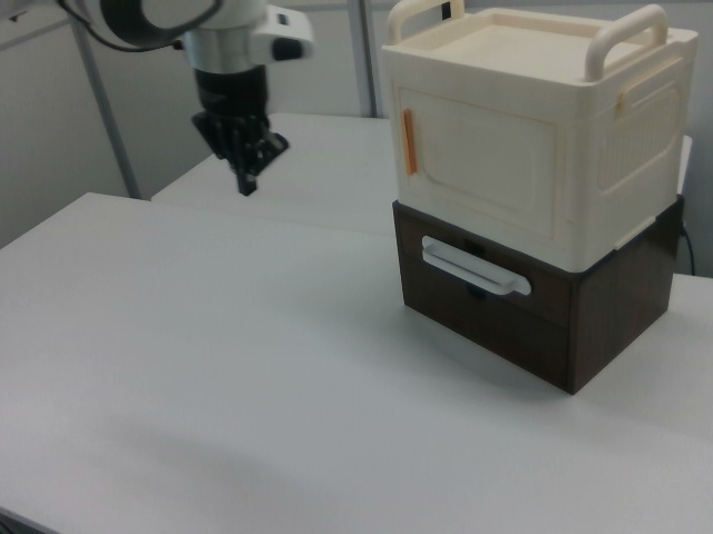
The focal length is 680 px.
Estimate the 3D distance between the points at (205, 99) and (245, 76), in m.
0.052
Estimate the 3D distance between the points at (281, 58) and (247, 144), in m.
0.116
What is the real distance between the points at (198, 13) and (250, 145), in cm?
19.4
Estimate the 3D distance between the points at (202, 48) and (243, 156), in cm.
14.5
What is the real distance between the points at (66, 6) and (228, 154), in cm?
24.3
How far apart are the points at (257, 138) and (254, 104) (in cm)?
4.3
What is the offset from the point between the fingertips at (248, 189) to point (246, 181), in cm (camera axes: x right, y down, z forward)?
0.1, -0.7, -2.2
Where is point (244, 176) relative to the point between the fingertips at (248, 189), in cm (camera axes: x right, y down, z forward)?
0.0, -1.2, -3.1
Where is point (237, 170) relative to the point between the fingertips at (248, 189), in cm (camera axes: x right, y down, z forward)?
-0.8, -1.9, -3.1
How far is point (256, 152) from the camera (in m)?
0.791
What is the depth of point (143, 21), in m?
0.555
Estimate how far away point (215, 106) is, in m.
0.708
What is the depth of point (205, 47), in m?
0.651
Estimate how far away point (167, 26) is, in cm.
57.0
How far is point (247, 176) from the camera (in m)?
0.805
